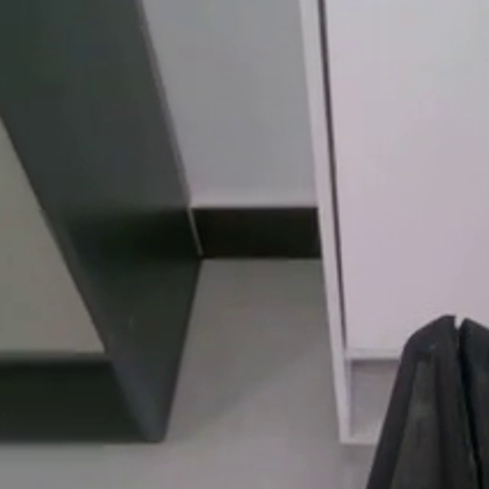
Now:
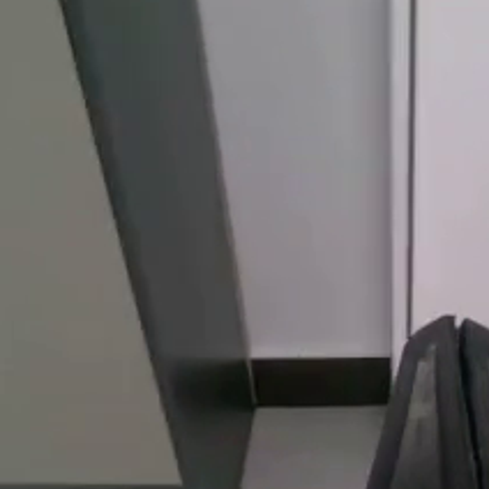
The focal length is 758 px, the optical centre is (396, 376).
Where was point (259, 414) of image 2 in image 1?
[206, 265]
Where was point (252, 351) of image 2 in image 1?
[193, 200]
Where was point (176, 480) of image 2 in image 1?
[97, 348]
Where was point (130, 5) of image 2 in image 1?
out of view
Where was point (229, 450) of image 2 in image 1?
[165, 310]
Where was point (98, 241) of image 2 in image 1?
out of view
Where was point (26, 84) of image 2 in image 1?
out of view
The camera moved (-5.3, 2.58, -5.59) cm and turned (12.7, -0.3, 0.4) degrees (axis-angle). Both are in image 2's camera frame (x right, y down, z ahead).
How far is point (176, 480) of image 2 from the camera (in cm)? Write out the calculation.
Match in image 1: (97, 348)
Lens distortion: small
Without the rotation = (97, 348) rotated by (-12.7, 0.3, -0.4) degrees = (97, 520)
Shift in x = 97 - 176 = -79 px
Pixels from centre = 97 - 396 = -299 px
Depth = (focal length * move right - pixels from centre * move ahead) / shift = (758 * (-5.3) - (-299) * (-5.59)) / (-79) = (-4017.4 - 1671.41) / (-79) = -5688.81 / (-79) = 72.0 cm
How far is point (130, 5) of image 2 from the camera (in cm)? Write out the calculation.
Match in image 1: out of view, so can't triangulate
Depth by eye ≈ 53.4 cm
